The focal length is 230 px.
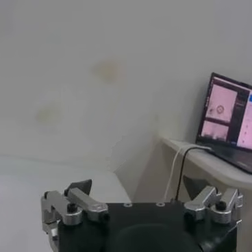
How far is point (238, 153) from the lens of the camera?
0.780 meters

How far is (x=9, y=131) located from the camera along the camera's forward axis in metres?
0.663

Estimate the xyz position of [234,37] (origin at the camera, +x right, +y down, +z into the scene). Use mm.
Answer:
(406, -331, 840)

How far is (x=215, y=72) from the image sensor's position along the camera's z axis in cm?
84.1

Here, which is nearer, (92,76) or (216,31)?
(92,76)

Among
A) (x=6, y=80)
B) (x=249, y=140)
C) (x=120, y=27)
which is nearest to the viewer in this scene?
(x=6, y=80)

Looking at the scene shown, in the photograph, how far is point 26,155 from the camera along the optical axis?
0.683 m

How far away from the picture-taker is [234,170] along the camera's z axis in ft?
1.864

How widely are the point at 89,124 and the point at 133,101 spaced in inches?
6.60

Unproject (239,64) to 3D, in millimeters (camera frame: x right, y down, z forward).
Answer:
(442, -237, 869)

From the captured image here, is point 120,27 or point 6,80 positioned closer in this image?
point 6,80

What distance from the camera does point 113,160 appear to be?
0.772 metres

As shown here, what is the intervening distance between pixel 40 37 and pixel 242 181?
2.116 ft

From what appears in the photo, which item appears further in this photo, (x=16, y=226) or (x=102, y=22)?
(x=102, y=22)

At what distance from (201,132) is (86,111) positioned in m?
0.407

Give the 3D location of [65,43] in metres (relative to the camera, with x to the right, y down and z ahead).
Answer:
(-0.178, -0.244, 0.673)

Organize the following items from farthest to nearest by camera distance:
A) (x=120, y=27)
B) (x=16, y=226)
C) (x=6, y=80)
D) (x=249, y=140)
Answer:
(x=249, y=140) > (x=120, y=27) > (x=6, y=80) > (x=16, y=226)

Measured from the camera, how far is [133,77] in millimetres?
751

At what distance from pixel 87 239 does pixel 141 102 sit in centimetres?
66.4

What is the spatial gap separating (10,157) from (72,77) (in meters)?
0.299

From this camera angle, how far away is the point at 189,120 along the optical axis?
0.841 meters

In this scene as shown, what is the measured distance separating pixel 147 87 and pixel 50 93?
12.41 inches

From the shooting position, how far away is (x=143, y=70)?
29.78 inches
